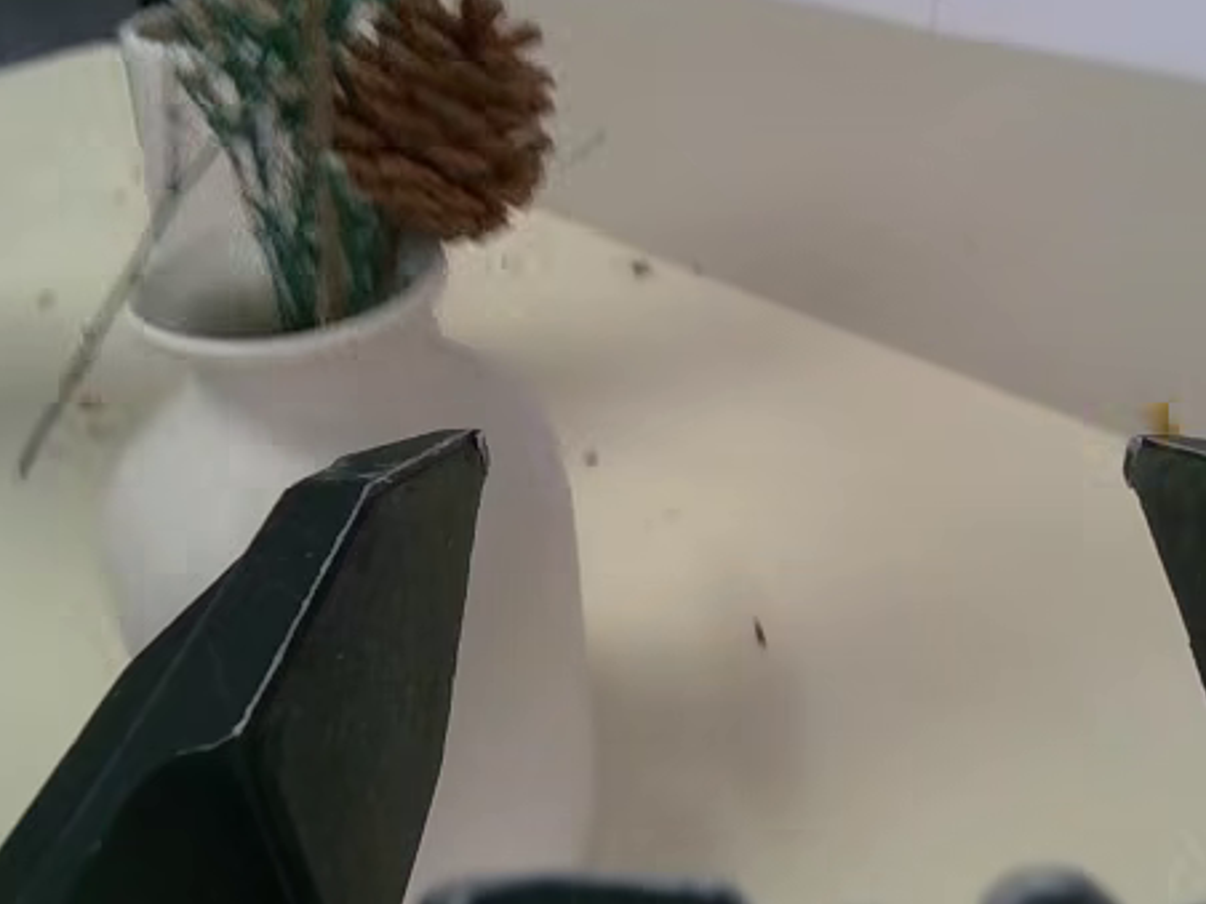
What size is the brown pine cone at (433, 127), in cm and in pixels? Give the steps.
True size ≈ 3.6 cm
Edges: (371, 196), (529, 23)
Size in pixels = √((529 − 371)² + (196 − 23)²) = 234 px
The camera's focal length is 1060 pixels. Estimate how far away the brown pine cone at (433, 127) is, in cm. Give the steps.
Distance = focal length × true size ÷ size in pixels = 1060 × 3.6 ÷ 234 = 16.3 cm
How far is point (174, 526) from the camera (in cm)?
16.1
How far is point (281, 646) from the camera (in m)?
0.062
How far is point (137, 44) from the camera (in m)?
0.277
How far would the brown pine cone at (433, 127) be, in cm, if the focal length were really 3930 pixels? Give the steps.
Distance = focal length × true size ÷ size in pixels = 3930 × 3.6 ÷ 234 = 60.5 cm
